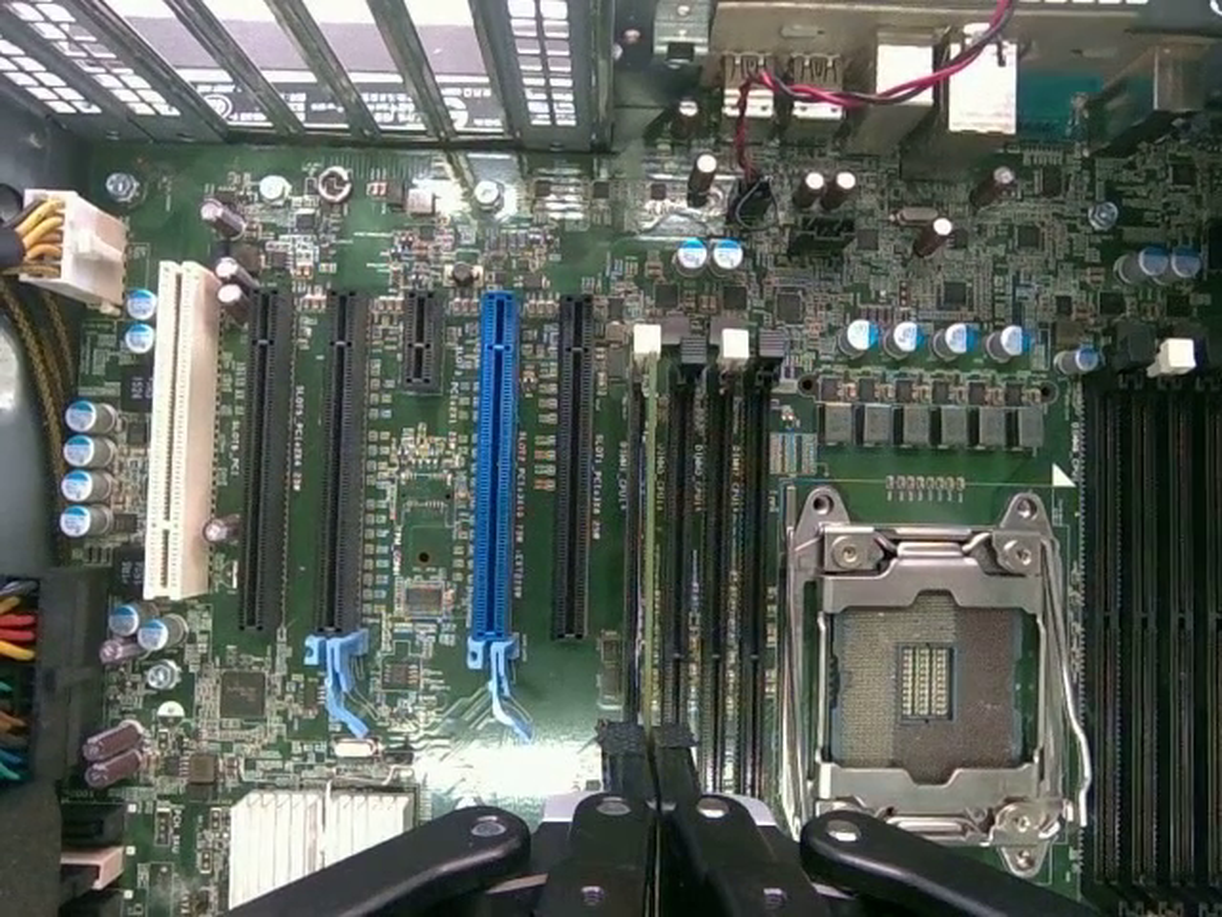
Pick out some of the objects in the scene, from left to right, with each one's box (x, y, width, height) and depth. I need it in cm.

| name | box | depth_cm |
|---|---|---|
| cylindrical capacitor | [61, 470, 55, 32] | 19.3 |
| cylindrical capacitor | [65, 399, 53, 35] | 19.5 |
| cylindrical capacitor | [80, 718, 65, 44] | 19.6 |
| cylindrical capacitor | [84, 749, 61, 40] | 18.9 |
| cylindrical capacitor | [137, 613, 50, 38] | 19.5 |
| white expansion slot | [143, 262, 77, 338] | 19.1 |
| cylindrical capacitor | [200, 199, 46, 40] | 19.7 |
| black expansion slot | [239, 290, 57, 340] | 19.8 |
| black expansion slot | [315, 292, 54, 342] | 19.8 |
| black expansion slot | [552, 294, 42, 346] | 20.2 |
| cylindrical capacitor | [674, 239, 34, 38] | 19.8 |
| cylindrical capacitor | [710, 239, 35, 38] | 19.7 |
| cylindrical capacitor | [792, 170, 35, 40] | 19.5 |
| cylindrical capacitor | [838, 319, 40, 40] | 19.9 |
| cylindrical capacitor | [882, 321, 38, 38] | 19.9 |
| cylindrical capacitor | [913, 216, 42, 42] | 19.9 |
| cylindrical capacitor | [932, 323, 40, 38] | 19.9 |
| cylindrical capacitor | [968, 166, 50, 42] | 19.6 |
| cylindrical capacitor | [983, 325, 42, 38] | 20.0 |
| cylindrical capacitor | [1113, 246, 57, 39] | 20.3 |

